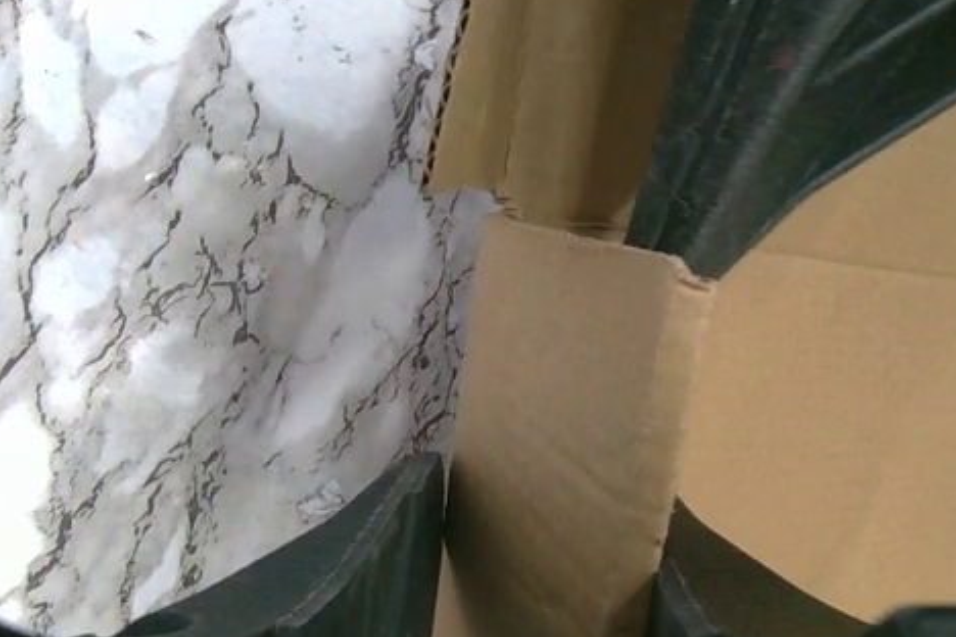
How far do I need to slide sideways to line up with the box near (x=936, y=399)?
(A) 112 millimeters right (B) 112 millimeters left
A
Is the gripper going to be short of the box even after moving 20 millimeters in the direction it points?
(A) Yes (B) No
A
